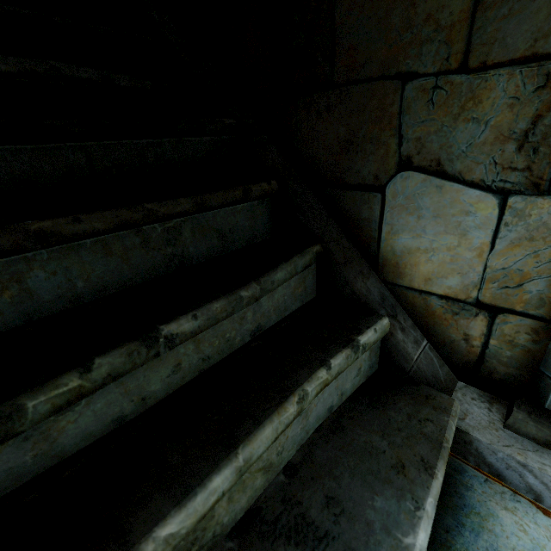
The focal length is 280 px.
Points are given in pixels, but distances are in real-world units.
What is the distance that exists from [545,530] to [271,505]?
93cm

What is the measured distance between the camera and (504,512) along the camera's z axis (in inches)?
37.7

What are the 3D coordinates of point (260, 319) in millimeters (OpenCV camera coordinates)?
(-61, 179, 1113)

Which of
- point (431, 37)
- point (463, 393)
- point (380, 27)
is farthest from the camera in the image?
point (463, 393)

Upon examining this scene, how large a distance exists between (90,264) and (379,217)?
1237 millimetres

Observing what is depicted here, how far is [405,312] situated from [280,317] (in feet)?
2.12

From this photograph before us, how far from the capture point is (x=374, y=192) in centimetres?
134

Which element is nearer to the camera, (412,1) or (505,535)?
(505,535)

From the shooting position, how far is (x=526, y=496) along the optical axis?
998mm

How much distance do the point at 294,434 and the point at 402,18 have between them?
1.56m

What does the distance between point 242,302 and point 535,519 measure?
4.07 feet

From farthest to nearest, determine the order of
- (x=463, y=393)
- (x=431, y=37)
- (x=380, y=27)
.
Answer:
(x=463, y=393)
(x=380, y=27)
(x=431, y=37)

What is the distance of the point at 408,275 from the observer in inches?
53.8

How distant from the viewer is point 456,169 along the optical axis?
1089 mm

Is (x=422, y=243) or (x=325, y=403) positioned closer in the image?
(x=325, y=403)

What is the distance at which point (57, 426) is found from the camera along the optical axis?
65 centimetres

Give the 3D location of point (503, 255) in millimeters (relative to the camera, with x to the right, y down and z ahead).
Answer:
(891, -79, 1078)

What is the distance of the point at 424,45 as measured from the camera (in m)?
1.03

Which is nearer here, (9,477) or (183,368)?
(9,477)

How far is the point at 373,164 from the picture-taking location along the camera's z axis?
1305 millimetres

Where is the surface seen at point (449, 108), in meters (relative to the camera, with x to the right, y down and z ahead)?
(0.66, -0.63, 1.04)

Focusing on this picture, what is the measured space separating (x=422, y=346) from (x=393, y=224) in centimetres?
60

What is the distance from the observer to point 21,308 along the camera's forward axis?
78 cm
